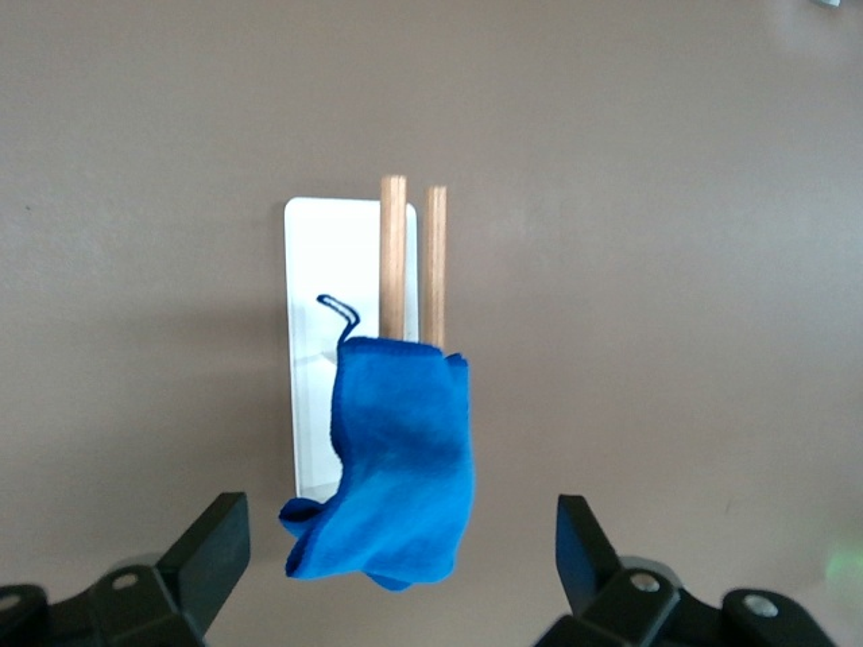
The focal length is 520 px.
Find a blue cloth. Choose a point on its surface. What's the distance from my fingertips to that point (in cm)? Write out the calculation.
Where the fingertips would meet: pixel (402, 526), depth: about 16.4 cm
Blue cloth: pixel (394, 522), depth: about 28.4 cm
Forward = object depth - fingertip depth = 28.4 - 16.4 = 12.0 cm
Right of the fingertips: about -1.2 cm
Down from the fingertips: about 4.3 cm
Straight-line distance = sqrt(forward^2 + right^2 + down^2) = sqrt(12.0^2 + (-1.2)^2 + 4.3^2) = 12.8 cm
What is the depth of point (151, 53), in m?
0.351
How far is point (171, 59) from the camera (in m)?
0.356
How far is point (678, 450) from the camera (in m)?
0.622
